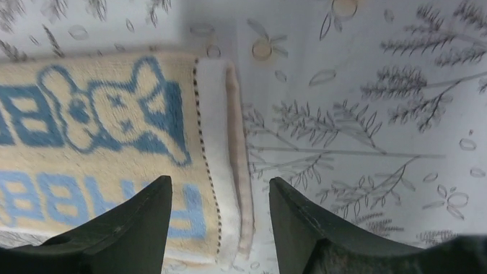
forward distance from the gripper tips along the gripper's axis to the towel at 47,137 ... 43 millimetres.
the towel at 47,137 horizontal side vs hand ... Left.
